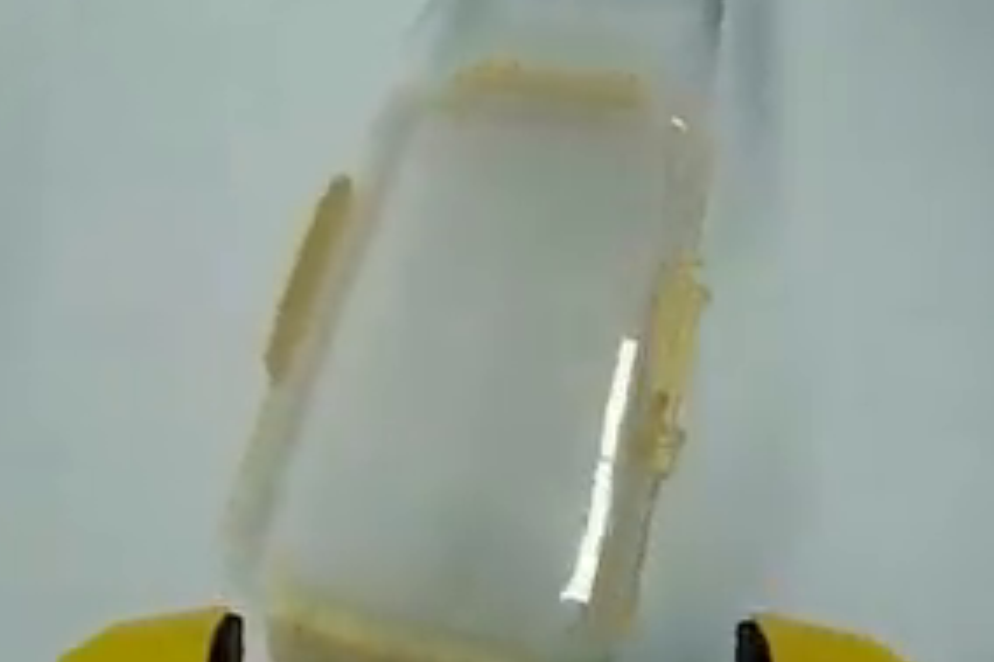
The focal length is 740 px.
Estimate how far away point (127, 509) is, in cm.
19.7
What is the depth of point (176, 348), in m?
0.219
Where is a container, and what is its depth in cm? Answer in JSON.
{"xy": [484, 334], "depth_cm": 21.0}
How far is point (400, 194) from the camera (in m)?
0.234
